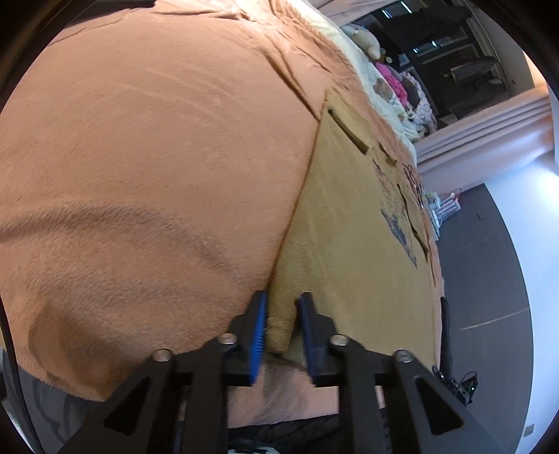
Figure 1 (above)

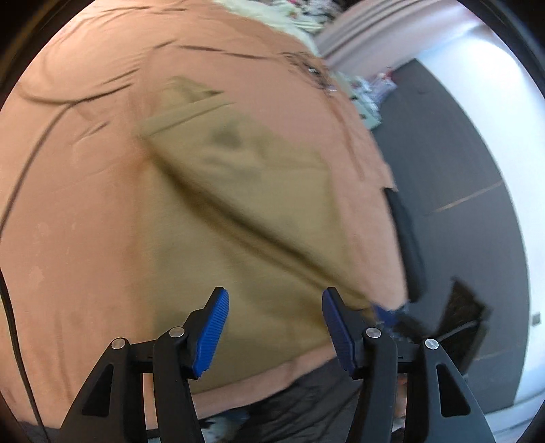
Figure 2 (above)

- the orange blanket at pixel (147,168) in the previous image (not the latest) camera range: 3.3in
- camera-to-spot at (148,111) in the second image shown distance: 7.4in
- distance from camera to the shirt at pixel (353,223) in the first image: 8.3in
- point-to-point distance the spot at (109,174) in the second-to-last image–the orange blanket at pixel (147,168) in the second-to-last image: 0.8in
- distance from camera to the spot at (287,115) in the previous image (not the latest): 8.1in
